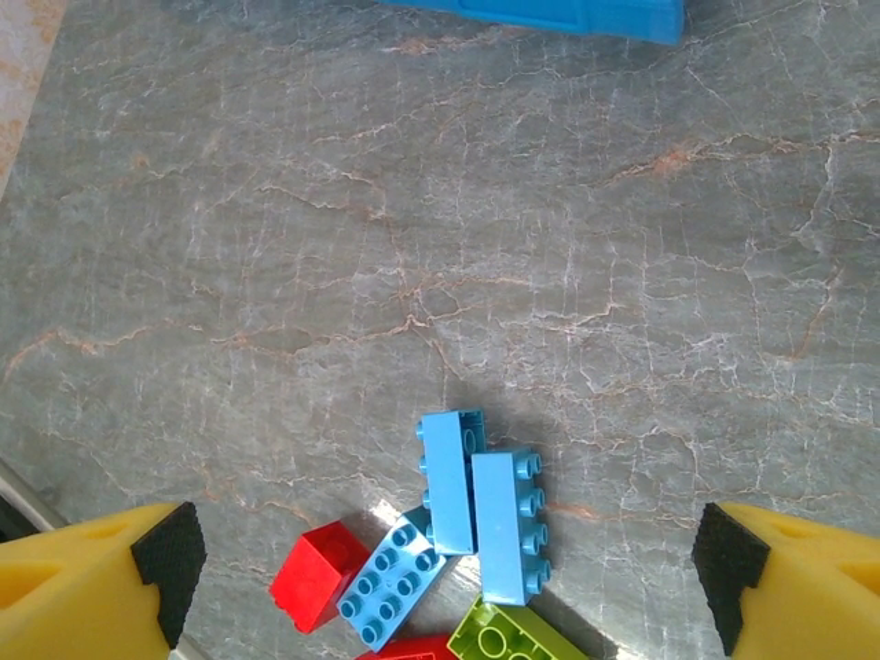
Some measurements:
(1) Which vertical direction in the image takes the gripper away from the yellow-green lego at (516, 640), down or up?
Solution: up
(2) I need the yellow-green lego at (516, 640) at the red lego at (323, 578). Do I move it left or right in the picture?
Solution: left
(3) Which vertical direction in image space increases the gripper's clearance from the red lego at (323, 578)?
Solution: up
